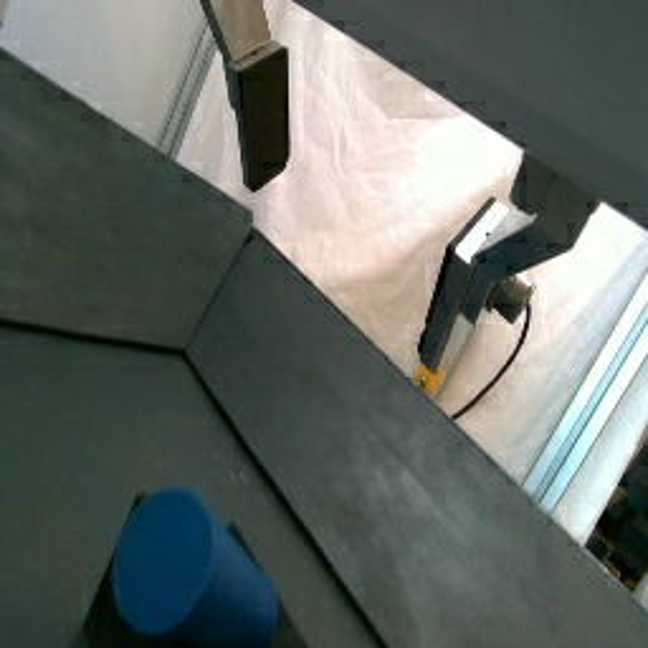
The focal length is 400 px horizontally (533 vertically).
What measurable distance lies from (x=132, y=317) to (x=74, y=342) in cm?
7.2

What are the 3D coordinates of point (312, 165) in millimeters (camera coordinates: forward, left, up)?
(759, 7, 232)

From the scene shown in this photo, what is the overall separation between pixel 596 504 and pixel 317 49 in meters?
0.738

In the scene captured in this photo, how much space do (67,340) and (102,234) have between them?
101mm

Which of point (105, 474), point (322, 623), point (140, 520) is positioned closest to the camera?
point (140, 520)

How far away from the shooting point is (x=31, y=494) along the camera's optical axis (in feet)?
0.887

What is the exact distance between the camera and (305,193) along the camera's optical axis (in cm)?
75.6

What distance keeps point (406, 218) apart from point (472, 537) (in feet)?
1.201

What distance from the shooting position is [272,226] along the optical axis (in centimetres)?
77.6

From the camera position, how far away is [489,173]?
57.5 centimetres

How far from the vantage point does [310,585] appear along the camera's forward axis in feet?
1.215

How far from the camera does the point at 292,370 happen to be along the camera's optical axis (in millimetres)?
522

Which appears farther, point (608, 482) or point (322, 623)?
point (608, 482)

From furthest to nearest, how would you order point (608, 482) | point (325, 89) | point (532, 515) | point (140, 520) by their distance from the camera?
point (325, 89), point (608, 482), point (532, 515), point (140, 520)

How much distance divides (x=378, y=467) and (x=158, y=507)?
1.067 feet

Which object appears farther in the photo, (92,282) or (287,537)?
(92,282)

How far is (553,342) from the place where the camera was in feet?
1.716

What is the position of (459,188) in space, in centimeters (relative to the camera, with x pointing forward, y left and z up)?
(59.1, -21.4, 15.5)

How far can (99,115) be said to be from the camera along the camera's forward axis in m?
0.469

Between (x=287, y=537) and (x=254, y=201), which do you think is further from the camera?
(x=254, y=201)

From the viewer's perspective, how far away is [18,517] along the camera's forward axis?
0.253 meters

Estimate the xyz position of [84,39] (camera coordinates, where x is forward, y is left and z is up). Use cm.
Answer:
(79.9, 47.2, 44.0)

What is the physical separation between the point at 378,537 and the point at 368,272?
1.087 ft
